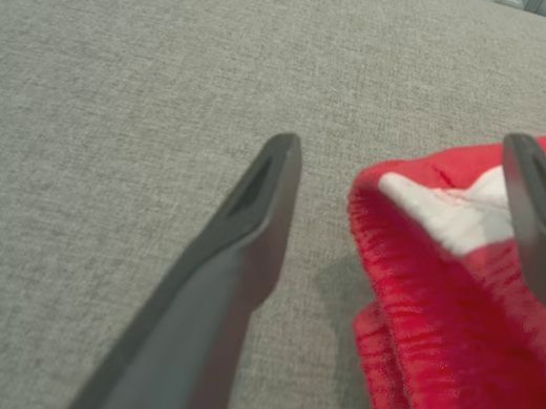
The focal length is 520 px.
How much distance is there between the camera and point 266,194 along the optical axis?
0.089 metres

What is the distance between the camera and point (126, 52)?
0.631 feet

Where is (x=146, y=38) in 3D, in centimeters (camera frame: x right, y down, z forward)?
(-4.7, -6.3, 19.9)

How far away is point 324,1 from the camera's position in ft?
0.786

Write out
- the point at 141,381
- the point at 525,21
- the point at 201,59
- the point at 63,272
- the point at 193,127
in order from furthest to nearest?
1. the point at 525,21
2. the point at 201,59
3. the point at 193,127
4. the point at 63,272
5. the point at 141,381

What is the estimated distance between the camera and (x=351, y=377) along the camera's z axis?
0.129 m

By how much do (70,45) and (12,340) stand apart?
0.107 metres

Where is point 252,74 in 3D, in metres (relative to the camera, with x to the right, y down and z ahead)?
(-0.008, -0.049, 0.192)

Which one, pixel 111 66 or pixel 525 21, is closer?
pixel 111 66

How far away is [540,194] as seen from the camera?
0.263 ft

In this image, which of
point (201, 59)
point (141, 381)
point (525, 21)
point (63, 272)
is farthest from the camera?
point (525, 21)

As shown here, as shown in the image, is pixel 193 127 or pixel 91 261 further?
pixel 193 127

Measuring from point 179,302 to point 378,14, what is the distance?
0.206m

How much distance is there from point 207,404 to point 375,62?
0.168m

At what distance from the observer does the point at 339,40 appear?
0.215 meters

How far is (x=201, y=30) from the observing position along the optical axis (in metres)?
0.206

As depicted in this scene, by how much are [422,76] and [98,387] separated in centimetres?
17.6

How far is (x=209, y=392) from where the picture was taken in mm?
73

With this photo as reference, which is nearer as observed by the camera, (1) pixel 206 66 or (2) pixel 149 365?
(2) pixel 149 365

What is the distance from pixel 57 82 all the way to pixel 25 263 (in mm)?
67

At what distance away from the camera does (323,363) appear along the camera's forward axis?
131mm

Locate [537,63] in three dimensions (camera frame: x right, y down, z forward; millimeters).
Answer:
(131, -69, 229)

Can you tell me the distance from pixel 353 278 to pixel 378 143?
5.5 cm
